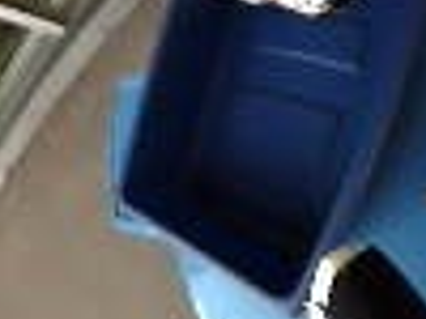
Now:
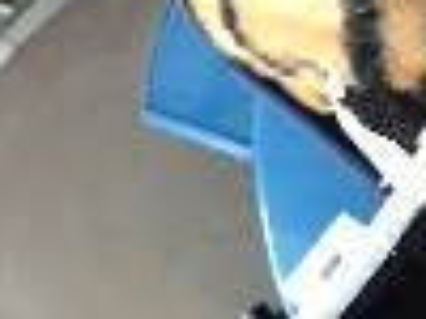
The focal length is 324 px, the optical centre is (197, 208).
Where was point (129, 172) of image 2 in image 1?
[129, 270]
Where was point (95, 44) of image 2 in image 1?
[73, 158]
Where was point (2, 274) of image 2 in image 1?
out of view
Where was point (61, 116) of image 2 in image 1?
[58, 230]
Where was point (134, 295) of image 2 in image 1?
out of view
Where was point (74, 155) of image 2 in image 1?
[77, 264]
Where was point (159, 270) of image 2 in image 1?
out of view
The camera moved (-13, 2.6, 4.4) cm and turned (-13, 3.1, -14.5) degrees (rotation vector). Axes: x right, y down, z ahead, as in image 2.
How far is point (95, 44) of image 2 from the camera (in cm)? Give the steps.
Same point in image 1: (73, 158)
Lens distortion: too large to triangulate
Depth by eye ≈ 172.6 cm
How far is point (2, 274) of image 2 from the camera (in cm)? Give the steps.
Same point in image 1: out of view, so can't triangulate
Depth by eye ≈ 262.7 cm
